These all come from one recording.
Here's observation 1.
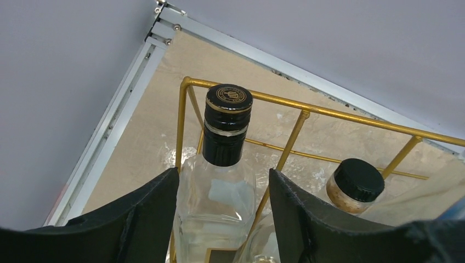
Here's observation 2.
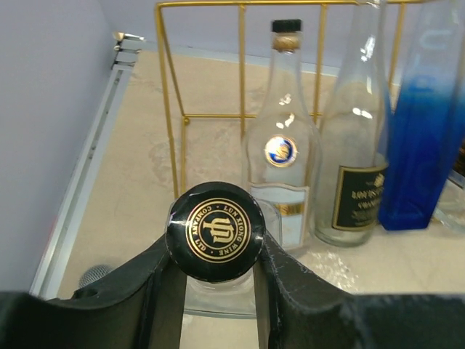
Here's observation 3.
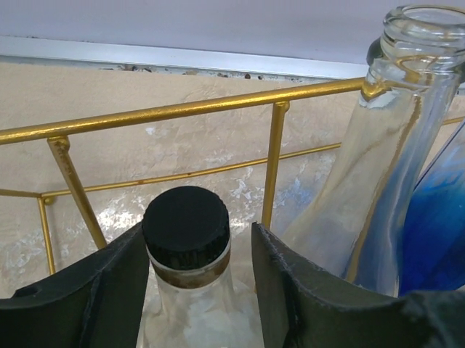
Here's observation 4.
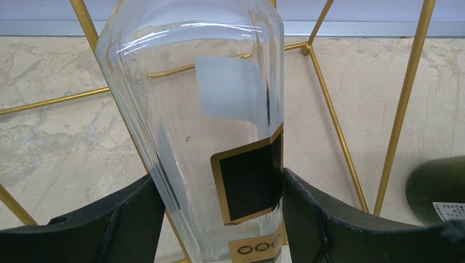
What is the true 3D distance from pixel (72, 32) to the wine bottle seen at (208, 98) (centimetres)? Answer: 29.2 centimeters
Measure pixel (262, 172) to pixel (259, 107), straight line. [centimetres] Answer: 3.3 centimeters
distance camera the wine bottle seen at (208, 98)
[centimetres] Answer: 9.0 centimeters
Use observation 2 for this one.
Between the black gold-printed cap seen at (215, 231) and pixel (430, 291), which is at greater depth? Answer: Pixel (430, 291)
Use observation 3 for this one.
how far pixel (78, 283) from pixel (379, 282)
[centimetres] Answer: 15.6 centimeters
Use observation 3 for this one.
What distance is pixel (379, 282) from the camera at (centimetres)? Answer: 17.3 centimeters
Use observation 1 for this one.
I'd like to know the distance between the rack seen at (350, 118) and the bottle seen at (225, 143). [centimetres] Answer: 8.8 centimeters
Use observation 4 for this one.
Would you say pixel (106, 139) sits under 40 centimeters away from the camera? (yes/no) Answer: Yes
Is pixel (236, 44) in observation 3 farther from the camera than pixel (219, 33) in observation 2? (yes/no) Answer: No
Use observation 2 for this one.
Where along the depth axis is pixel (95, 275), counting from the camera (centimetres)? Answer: 36.7 centimeters
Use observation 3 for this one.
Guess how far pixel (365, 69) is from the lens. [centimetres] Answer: 37.5 centimeters
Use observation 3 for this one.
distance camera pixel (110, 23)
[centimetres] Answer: 31.0 centimeters
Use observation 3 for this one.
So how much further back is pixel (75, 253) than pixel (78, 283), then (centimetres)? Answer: 21.8 centimeters
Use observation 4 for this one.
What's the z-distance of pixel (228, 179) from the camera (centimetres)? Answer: 10.9 centimeters
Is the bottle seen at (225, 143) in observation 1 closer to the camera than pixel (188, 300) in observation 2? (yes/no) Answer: Yes
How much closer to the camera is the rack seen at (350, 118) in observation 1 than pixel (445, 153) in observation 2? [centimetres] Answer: 18.9 centimeters
